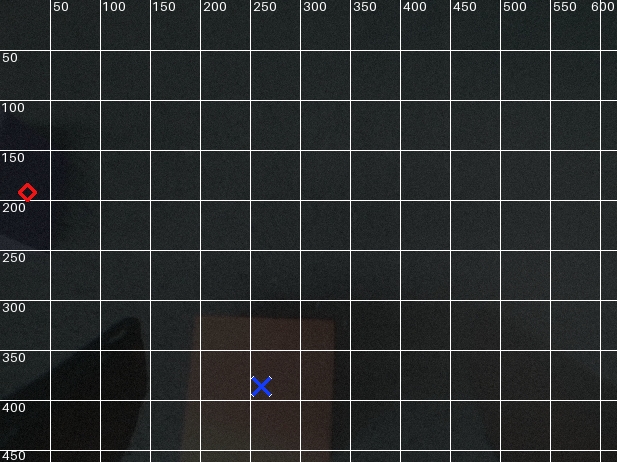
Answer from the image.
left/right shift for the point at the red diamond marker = left 14.9 centimeters
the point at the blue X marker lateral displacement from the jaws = left 2.1 centimeters
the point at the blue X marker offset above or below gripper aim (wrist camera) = down 5.8 centimeters
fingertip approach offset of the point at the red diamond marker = 13.9 centimeters
